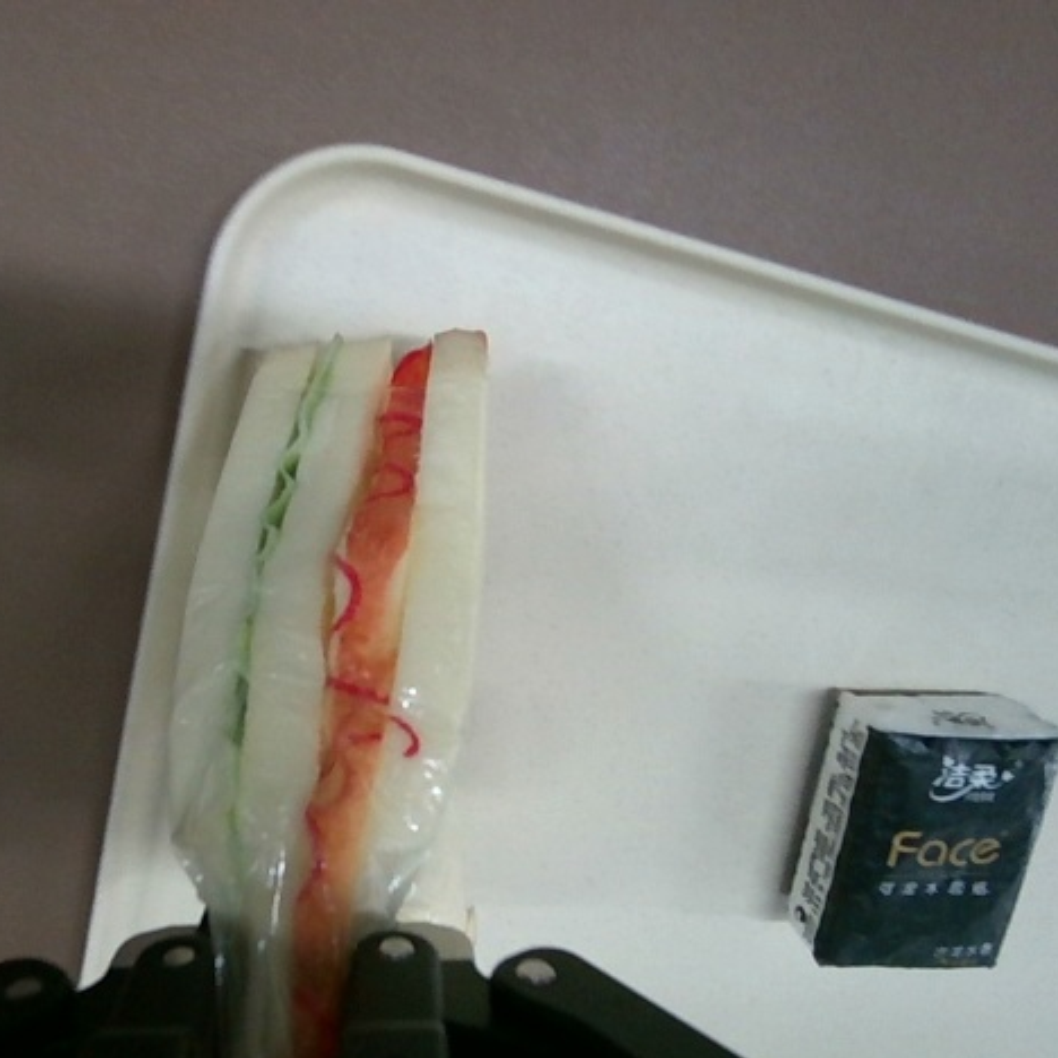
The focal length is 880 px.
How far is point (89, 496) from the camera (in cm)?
21.3
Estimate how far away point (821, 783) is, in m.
0.25
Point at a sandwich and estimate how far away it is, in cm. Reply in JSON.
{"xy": [335, 658], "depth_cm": 14.0}
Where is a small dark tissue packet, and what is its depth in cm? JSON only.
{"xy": [925, 828], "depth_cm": 22.5}
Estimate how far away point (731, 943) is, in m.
0.26
